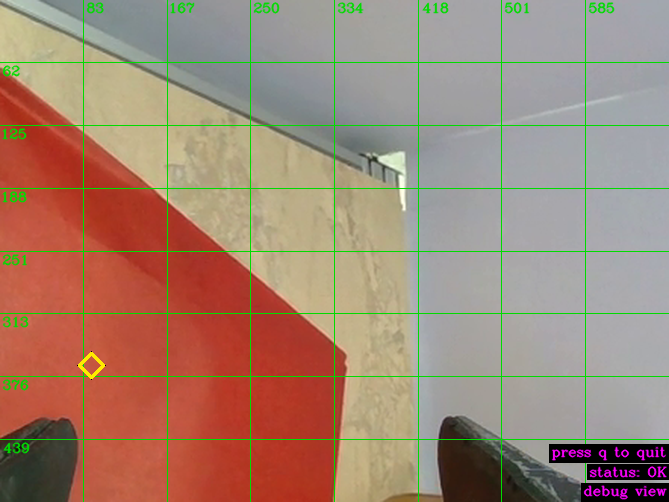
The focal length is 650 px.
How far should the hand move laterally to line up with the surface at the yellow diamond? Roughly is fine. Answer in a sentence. The horizontal offset in the image from the tool tip to the surface at the yellow diamond is 59 millimeters to the left.
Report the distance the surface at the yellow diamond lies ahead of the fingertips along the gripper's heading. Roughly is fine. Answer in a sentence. In the gripper's forward direction, the gap from the tips to the surface at the yellow diamond measures 56 millimeters.
